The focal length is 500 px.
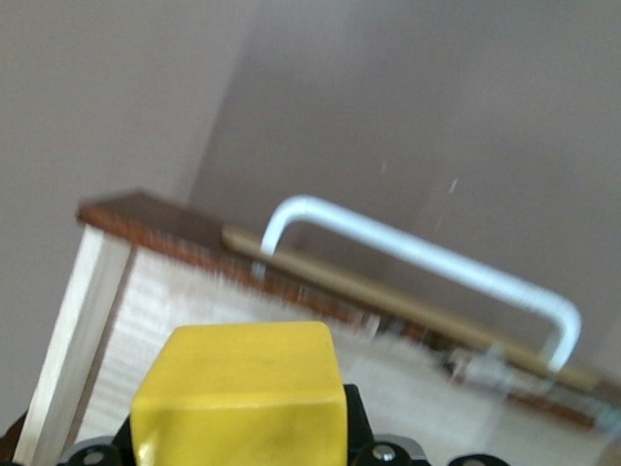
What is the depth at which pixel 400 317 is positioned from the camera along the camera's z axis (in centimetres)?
23.4

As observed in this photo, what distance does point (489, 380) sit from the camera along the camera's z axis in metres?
0.224

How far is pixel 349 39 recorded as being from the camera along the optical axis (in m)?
0.361

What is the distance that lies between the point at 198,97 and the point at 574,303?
33.6 cm

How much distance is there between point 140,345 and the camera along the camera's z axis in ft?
0.961

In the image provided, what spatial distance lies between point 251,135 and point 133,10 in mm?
127

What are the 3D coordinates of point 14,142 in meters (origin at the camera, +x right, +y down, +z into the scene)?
(-0.235, -0.072, 0.380)

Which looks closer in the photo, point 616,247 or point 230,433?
point 230,433

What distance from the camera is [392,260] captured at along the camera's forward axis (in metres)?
0.400

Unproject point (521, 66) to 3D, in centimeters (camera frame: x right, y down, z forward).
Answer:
(15.2, -12.0, 36.4)

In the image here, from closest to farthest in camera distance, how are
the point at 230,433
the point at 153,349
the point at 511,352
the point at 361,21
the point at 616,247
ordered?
the point at 230,433 < the point at 511,352 < the point at 153,349 < the point at 361,21 < the point at 616,247

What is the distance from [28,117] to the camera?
1.234ft

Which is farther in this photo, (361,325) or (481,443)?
(481,443)

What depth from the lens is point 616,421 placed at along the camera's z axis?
0.735ft

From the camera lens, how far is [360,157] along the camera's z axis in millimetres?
382

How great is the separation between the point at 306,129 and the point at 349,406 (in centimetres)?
26.8

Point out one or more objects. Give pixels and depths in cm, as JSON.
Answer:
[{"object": "yellow block", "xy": [237, 424], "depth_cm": 11.2}]

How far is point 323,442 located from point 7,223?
0.382 metres
